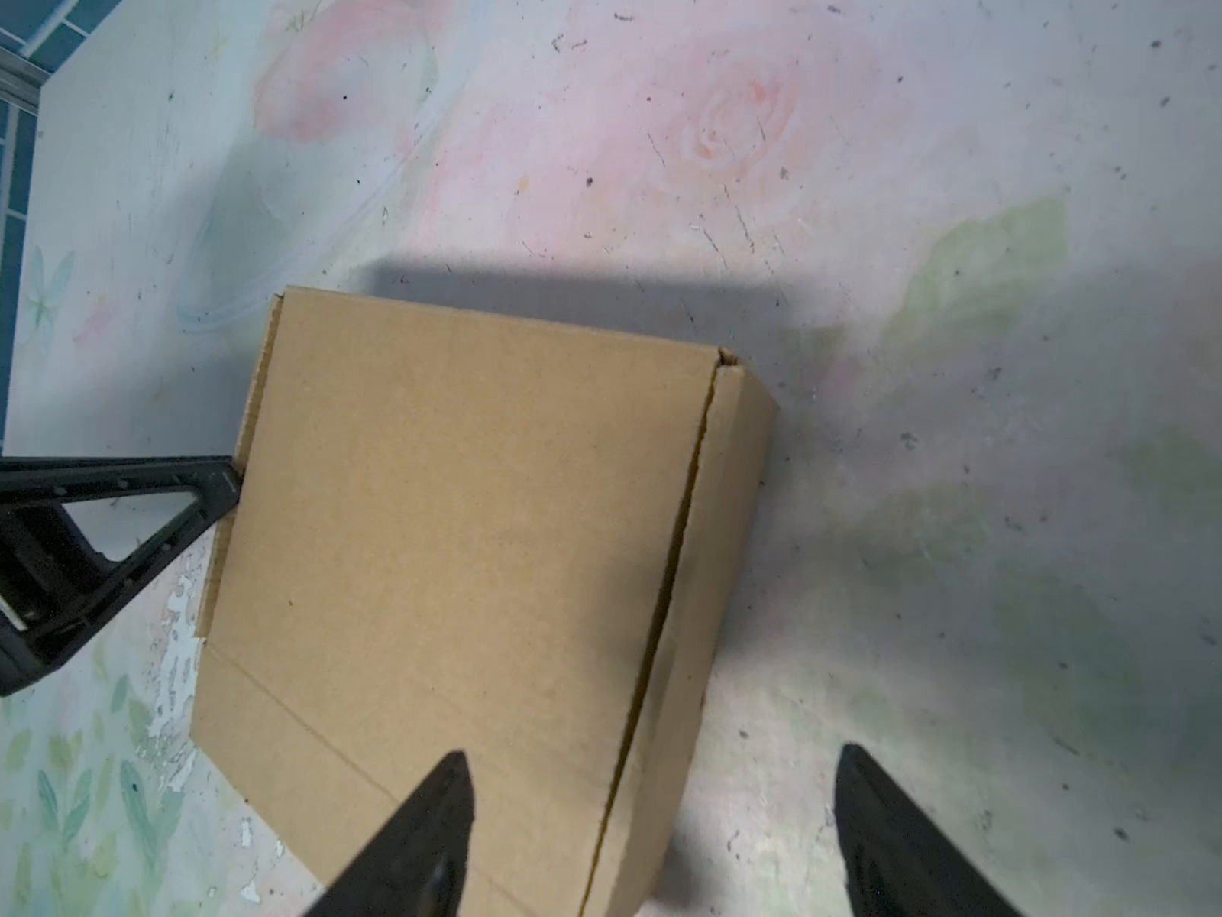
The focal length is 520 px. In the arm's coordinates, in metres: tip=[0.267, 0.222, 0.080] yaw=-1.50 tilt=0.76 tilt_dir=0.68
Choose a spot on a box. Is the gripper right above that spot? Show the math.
Box: pixel (478, 549)
Where the gripper would land: (750, 690)
Gap right in the image ≈ -0.064 m
Gap up in the image ≈ 0.039 m
Image right, in the arm's axes = (cos(yaw), sin(yaw)) = (cos(-1.50), sin(-1.50)) = (0.071, -0.997)
Image up, in the arm's axes = (-sin(yaw), cos(yaw)) = (0.997, 0.071)
Move = gap right * image right + gap up * image up = -0.064 * (0.071, -0.997) + 0.039 * (0.997, 0.071) = (0.034, 0.067) m
Goal = tip + move = (0.267, 0.222) + (0.034, 0.067) = (0.301, 0.289) m
Length of the move = sqrt(0.034^2 + 0.067^2) = 0.075 m
Lined up (within 0.02 m)? 0.075 >= 0.02, so no
